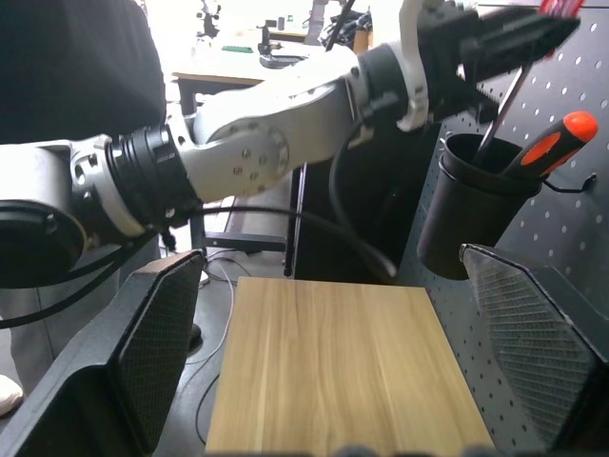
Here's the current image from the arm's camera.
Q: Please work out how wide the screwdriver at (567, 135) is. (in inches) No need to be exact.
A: 1
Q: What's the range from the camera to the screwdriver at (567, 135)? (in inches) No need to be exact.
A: 9
